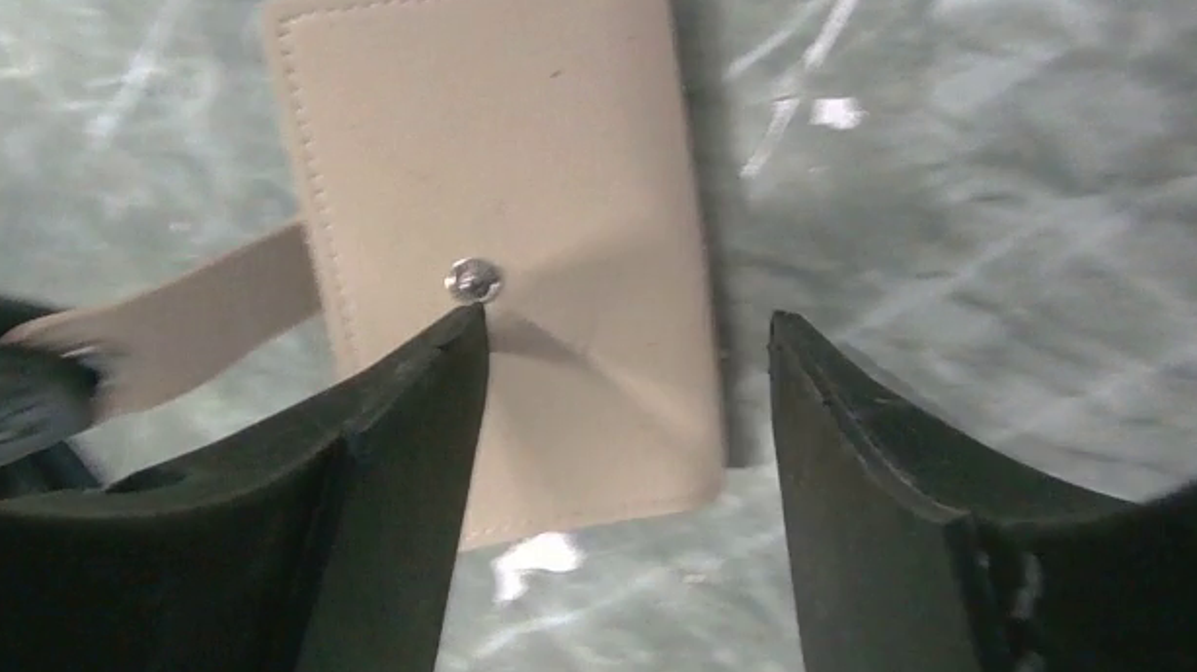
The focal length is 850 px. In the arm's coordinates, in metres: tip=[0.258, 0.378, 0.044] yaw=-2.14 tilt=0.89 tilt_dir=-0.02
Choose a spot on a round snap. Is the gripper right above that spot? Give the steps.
Round snap: at (474, 279)
Going straight down, the gripper lands at: (655, 316)
Gap right in the image ≈ -0.026 m
Gap up in the image ≈ 0.009 m
Image right, in the arm's axes = (cos(yaw), sin(yaw)) = (cos(-2.14), sin(-2.14)) = (-0.539, -0.842)
Image up, in the arm's axes = (-sin(yaw), cos(yaw)) = (0.842, -0.539)
Move = gap right × image right + gap up × image up = -0.026 × (-0.539, -0.842) + 0.009 × (0.842, -0.539) = (0.022, 0.017) m
New position = tip + move = (0.258, 0.378) + (0.022, 0.017) = (0.280, 0.395) m
Length of the move = √(0.022² + 0.017²) = 0.028 m
Lined up (within 0.02 m)? 0.028 ≥ 0.02, so no
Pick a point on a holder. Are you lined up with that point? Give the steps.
Holder: at (498, 149)
Going straight down, the gripper lands at: (655, 316)
Gap right in the image ≈ -0.020 m
Gap up in the image ≈ 0.032 m
Image right, in the arm's axes = (cos(yaw), sin(yaw)) = (cos(-2.14), sin(-2.14)) = (-0.539, -0.842)
Image up, in the arm's axes = (-sin(yaw), cos(yaw)) = (0.842, -0.539)
Move = gap right × image right + gap up × image up = -0.020 × (-0.539, -0.842) + 0.032 × (0.842, -0.539) = (0.038, 0.000) m
New position = tip + move = (0.258, 0.378) + (0.038, 0.000) = (0.296, 0.378) m
Length of the move = √(0.038² + 0.000²) = 0.038 m
Lined up (within 0.02 m)? 0.038 ≥ 0.02, so no
